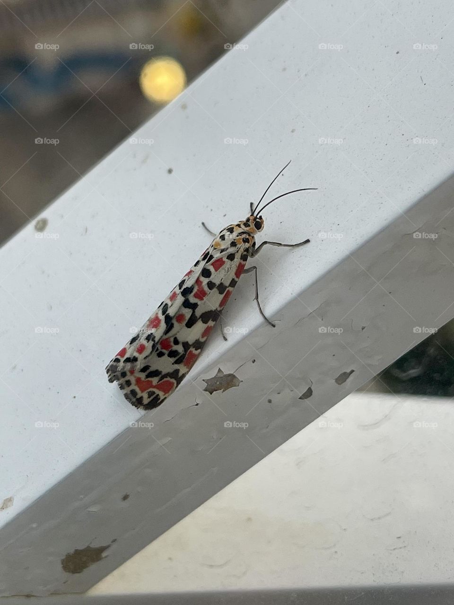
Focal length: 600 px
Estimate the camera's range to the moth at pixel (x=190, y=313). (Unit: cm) 5.3 centimeters
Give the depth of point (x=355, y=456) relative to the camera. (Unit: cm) 6.8 centimeters
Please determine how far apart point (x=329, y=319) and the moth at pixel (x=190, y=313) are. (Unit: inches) 0.5 inches
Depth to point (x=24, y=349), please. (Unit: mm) 55 millimeters
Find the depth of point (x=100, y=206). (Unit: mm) 58 millimeters
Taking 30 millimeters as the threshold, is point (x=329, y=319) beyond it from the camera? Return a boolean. true
